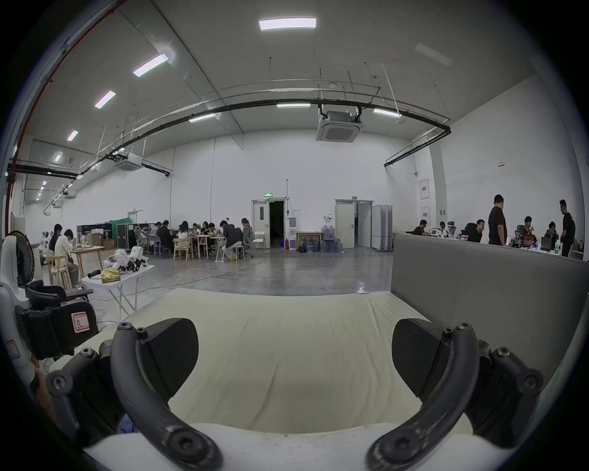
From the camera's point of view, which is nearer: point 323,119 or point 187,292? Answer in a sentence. I'd say point 187,292.
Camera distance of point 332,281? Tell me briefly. 3.16 m or so.
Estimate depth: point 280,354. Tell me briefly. Looks like 0.67 m.
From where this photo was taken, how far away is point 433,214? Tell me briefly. Estimated at 5.68 m.
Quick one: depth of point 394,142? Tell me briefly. Looks like 6.55 m.
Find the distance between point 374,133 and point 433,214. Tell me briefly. approx 4.41 m
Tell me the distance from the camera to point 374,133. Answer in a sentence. I'd estimate 6.53 m.
